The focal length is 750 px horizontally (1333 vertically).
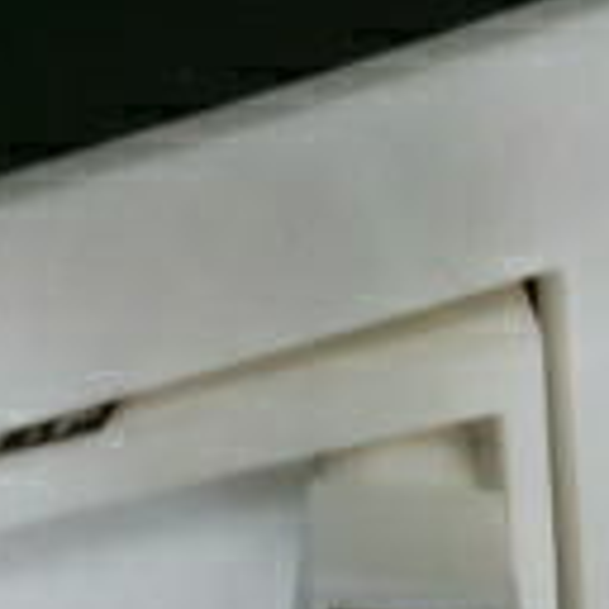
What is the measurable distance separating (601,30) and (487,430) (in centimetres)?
3.8

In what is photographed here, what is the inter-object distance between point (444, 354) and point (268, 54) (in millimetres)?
48

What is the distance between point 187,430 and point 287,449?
16 millimetres

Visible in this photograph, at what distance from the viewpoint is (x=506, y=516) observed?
0.116 meters

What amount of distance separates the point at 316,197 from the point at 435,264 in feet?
0.062

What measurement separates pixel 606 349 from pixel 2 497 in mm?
97

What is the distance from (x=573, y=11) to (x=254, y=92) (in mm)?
58

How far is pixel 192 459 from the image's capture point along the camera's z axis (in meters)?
0.122

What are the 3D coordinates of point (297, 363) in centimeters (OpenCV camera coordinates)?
(-0.1, 0.5, 11.8)

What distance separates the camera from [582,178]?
0.108 m

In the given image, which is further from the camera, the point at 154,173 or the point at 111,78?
the point at 111,78

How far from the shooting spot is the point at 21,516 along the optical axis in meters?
0.126

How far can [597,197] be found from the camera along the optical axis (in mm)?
109

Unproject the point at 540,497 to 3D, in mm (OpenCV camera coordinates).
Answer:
(37, 17, 115)

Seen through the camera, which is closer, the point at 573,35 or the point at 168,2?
the point at 573,35

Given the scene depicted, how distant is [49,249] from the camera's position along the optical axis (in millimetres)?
119

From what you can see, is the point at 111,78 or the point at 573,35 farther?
the point at 111,78

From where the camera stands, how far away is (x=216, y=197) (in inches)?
4.52

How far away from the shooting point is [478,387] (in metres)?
0.113

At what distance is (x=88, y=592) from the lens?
15.6 centimetres

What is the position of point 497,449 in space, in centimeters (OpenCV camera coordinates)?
(3.0, 1.3, 11.6)
